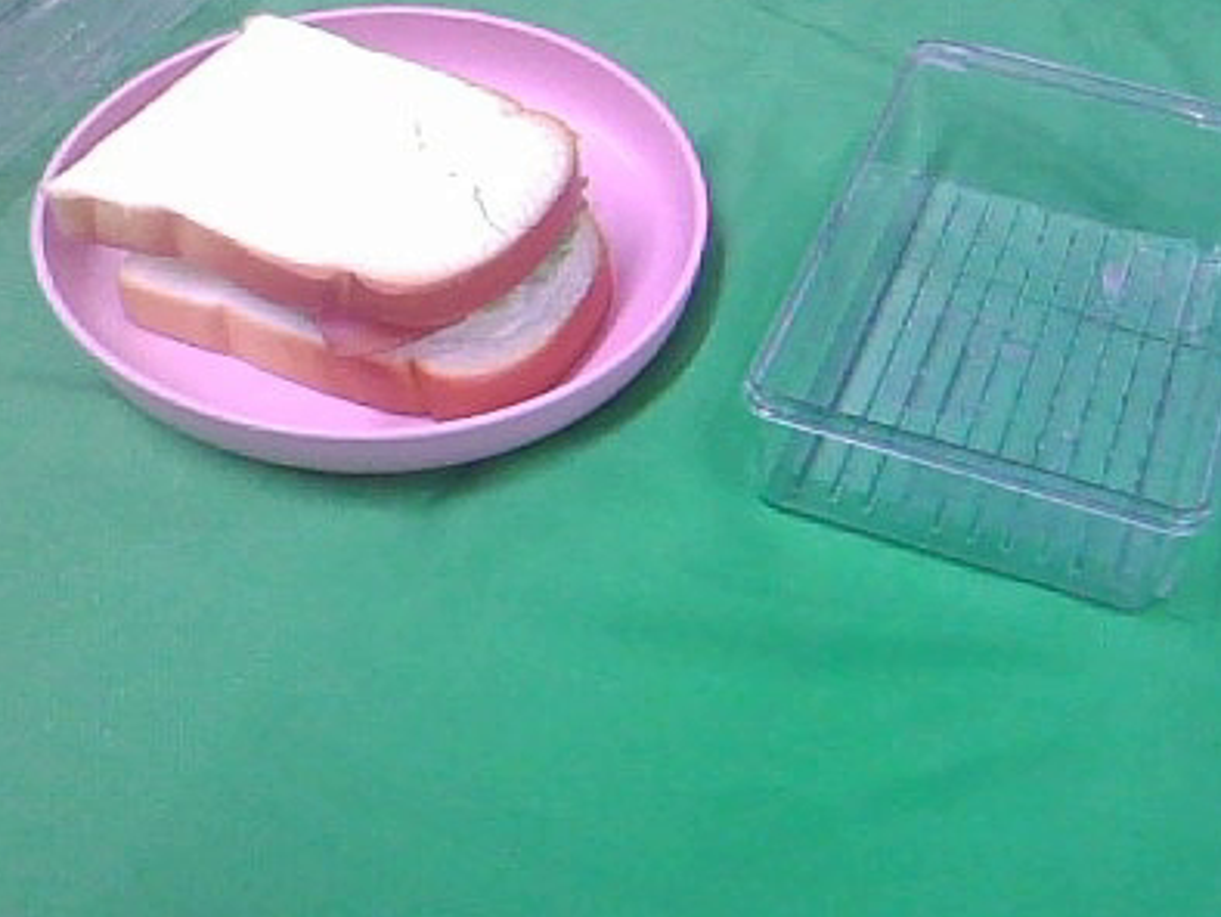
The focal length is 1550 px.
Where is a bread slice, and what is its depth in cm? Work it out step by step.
Position in the image: (379, 193)
Opposite edges: (147, 107), (533, 268)
Apparent size = √((533 − 147)² + (268 − 107)²) = 418 px
True size ≈ 12.6 cm
Distance = focal length × true size / apparent size = 1550 × 12.6 / 418 = 46.7 cm
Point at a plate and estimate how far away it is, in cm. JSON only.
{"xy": [649, 187], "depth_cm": 52.2}
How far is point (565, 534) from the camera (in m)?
0.449
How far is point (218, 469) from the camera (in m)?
0.457
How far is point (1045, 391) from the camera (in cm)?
49.6
